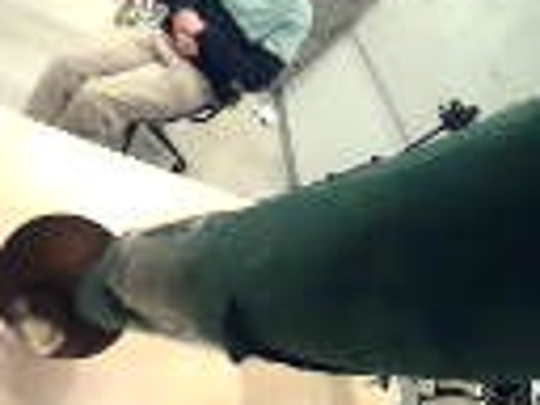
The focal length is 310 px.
the spot at pixel (18,331) z distance from camera	21.4 centimetres
distance from camera to the spot at pixel (40,137)	45.3 centimetres
farther of the spot at pixel (474,73) and the spot at pixel (356,35)	The spot at pixel (356,35)
greater camera distance (the spot at pixel (280,137), the spot at pixel (166,213))	The spot at pixel (280,137)
the spot at pixel (128,56) depth	89.2 centimetres
